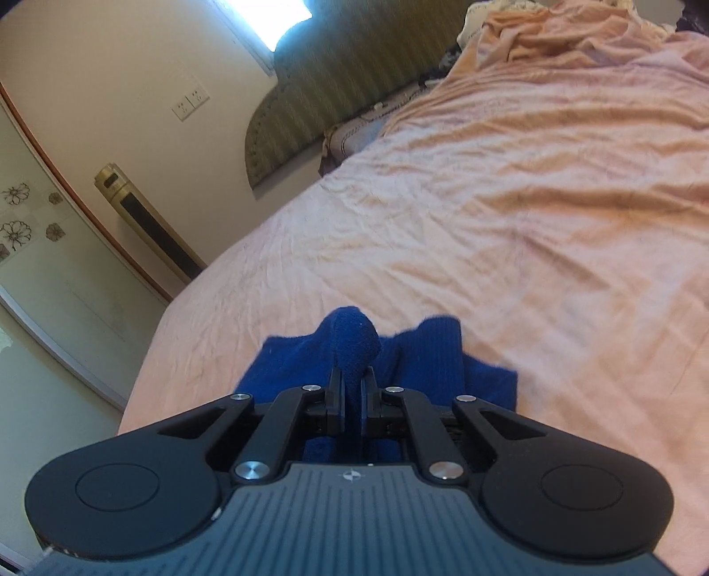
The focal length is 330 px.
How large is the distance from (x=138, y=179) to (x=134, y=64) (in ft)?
1.965

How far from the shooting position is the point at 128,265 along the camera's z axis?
143.6 centimetres

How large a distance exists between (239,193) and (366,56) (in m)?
0.906

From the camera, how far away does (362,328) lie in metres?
0.143

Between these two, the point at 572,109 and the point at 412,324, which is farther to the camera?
the point at 572,109

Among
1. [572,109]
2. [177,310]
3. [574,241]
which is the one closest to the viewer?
[574,241]

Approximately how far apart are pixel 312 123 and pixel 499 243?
1369 millimetres

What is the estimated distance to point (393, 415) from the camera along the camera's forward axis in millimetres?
87

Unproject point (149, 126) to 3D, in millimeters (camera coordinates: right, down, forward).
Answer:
(-939, -801, 1193)

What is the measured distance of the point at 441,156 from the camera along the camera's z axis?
0.449 m

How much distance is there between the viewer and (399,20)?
1.182 m

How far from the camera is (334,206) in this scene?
0.544m

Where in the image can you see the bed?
[510,231]

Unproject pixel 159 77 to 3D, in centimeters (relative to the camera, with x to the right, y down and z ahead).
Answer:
(-89.0, -102.4, 109.6)

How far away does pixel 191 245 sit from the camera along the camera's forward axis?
1.511 meters

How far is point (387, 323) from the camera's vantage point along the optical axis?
0.277 meters

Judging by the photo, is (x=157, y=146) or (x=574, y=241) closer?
(x=574, y=241)

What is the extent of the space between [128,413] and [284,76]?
1.432 metres
